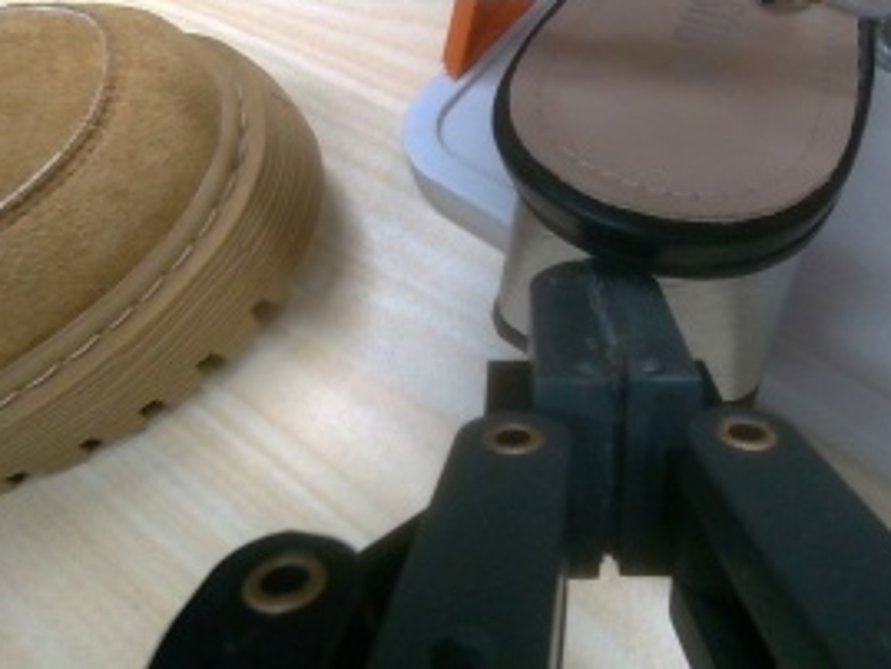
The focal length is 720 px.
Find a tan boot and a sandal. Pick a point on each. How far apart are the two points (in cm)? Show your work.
Tan boot: at (71, 173), depth ≈ 13.4 cm
Sandal: at (680, 104), depth ≈ 9.6 cm
Difference across the image ≈ 10.6 cm
Depth difference = 13.4 - 9.6 = 3.8 cm
Distance = √(difference across the image² + depth difference²) = √(10.6² + 3.8²) = 11.3 cm
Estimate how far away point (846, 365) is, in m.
0.15
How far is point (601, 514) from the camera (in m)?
0.08
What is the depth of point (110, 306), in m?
0.14
